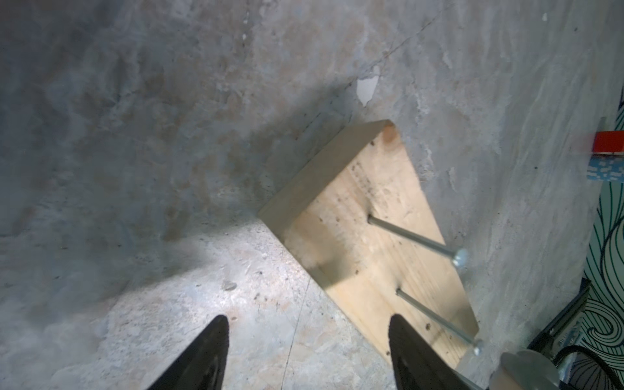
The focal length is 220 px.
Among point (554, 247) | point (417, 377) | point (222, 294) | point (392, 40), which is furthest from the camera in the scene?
point (554, 247)

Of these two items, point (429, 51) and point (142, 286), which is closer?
point (142, 286)

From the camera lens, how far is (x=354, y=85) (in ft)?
0.460

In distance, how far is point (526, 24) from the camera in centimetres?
21.3

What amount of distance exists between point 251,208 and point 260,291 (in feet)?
0.162

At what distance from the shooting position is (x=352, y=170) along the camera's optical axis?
0.334ft

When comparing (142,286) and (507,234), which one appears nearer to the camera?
(142,286)

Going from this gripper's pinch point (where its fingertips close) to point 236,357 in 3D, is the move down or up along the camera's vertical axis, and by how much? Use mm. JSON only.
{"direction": "down", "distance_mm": 42}

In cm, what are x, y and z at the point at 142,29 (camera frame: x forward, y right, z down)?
(9.1, -6.9, -6.6)

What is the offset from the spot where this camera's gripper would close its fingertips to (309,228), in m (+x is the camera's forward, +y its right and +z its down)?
(0.002, 0.000, -0.038)

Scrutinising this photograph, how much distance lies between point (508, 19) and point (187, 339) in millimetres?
345

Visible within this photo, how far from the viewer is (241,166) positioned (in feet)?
0.387

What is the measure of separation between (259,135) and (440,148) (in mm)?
157

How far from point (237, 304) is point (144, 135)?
0.316 ft

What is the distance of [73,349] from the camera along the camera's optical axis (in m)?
0.099

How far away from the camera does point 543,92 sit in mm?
251

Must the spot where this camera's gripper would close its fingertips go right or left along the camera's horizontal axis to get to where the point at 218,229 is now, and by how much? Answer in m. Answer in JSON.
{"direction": "left", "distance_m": 0.049}

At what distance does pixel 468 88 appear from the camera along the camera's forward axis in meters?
0.192

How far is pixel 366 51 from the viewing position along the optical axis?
140 mm

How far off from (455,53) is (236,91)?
0.178 m

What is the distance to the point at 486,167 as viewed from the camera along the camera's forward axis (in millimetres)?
226

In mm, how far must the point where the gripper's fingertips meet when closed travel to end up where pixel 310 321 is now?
69

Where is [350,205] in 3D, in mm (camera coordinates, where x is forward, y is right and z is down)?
(105, 20, 3)

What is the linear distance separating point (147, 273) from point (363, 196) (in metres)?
0.112

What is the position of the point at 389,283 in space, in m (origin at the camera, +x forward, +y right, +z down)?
(0.127, 0.047, 0.046)

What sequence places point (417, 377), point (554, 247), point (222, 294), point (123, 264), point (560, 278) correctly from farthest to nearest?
point (560, 278) > point (554, 247) > point (222, 294) > point (123, 264) > point (417, 377)

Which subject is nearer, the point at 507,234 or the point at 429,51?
the point at 429,51
